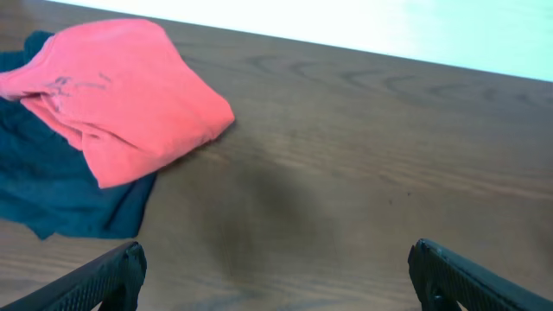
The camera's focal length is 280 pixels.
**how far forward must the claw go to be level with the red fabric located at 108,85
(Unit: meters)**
Around 0.277 m.

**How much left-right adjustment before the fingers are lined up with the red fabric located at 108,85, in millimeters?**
Left 211 mm.

